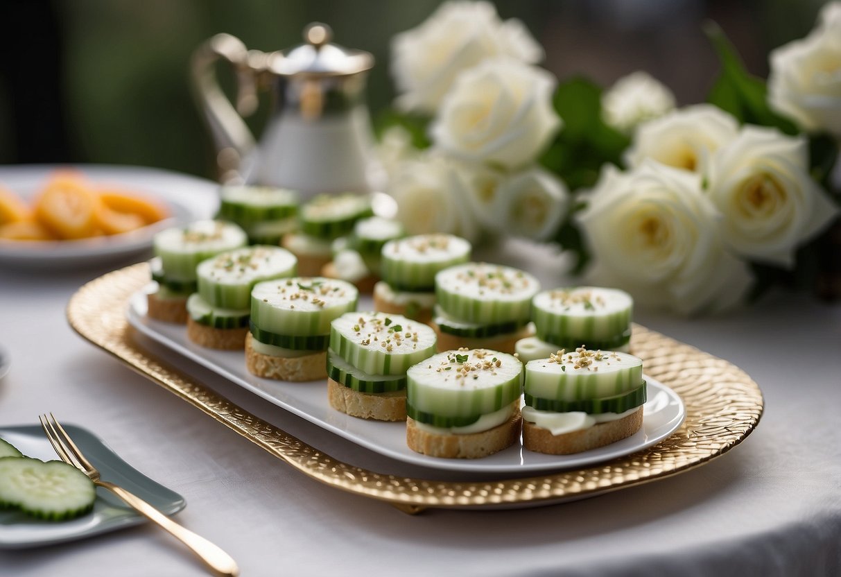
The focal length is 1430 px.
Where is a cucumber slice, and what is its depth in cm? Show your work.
Pixel: (592, 403)
Opposite edges: (526, 404), (645, 399)
Apparent size = sqrt((645 - 526)**2 + (404 - 399)**2) = 119 px
Physical size ~ 4.7 cm
Distance from the camera = focal length * physical size / apparent size = 1430 * 4.7 / 119 = 56.5 cm
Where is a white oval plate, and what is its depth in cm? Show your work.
Pixel: (392, 431)
Opposite edges: (131, 322), (674, 431)
Apparent size = sqrt((674 - 131)**2 + (431 - 322)**2) = 554 px
Physical size ~ 22.9 cm
Distance from the camera = focal length * physical size / apparent size = 1430 * 22.9 / 554 = 59.1 cm
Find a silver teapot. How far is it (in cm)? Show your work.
Pixel: (298, 117)
Opposite edges: (193, 59), (380, 170)
Apparent size = sqrt((380 - 193)**2 + (170 - 59)**2) = 217 px
Physical size ~ 13.0 cm
Distance from the camera = focal length * physical size / apparent size = 1430 * 13.0 / 217 = 85.7 cm
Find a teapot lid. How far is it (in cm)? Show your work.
Pixel: (319, 55)
Opposite edges: (269, 56), (372, 56)
Apparent size = 372 - 269 = 103 px
Physical size ~ 6.1 cm
Distance from the camera = focal length * physical size / apparent size = 1430 * 6.1 / 103 = 84.7 cm
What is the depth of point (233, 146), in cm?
90.4
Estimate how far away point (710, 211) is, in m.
0.714
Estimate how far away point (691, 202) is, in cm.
71.6
